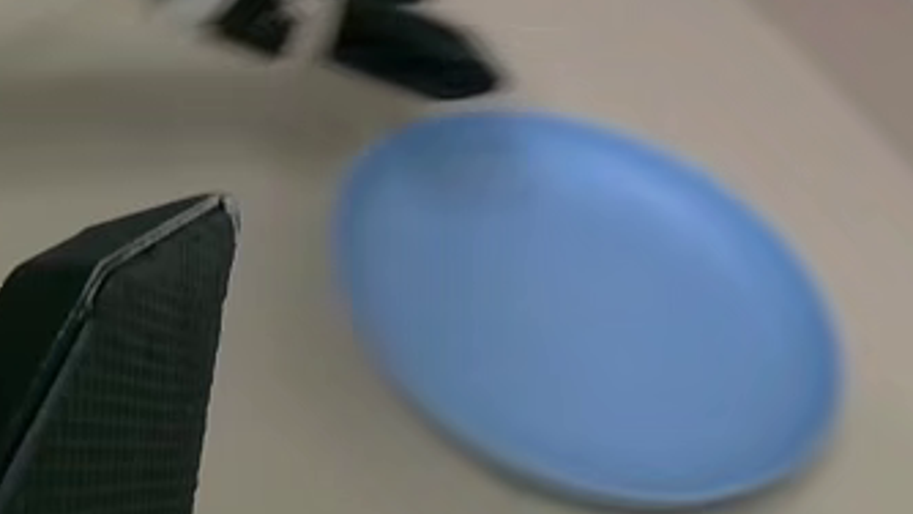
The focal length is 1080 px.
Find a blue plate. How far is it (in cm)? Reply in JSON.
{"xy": [586, 236], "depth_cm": 43.4}
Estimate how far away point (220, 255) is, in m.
0.096
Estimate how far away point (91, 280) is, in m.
0.073
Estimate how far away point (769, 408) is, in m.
0.379
